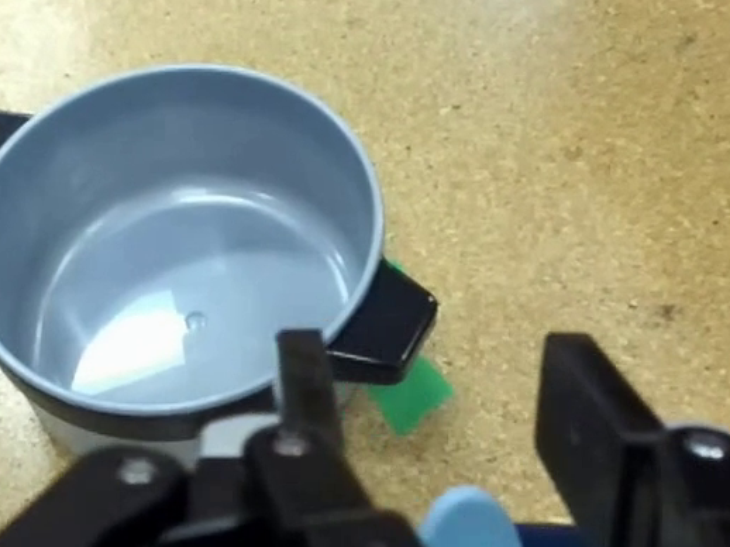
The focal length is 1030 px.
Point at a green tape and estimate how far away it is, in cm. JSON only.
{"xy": [402, 410], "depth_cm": 32.2}
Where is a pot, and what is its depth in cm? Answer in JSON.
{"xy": [171, 227], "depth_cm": 36.4}
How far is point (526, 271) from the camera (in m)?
0.35
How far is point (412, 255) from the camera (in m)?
0.35
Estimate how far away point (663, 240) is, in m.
0.35
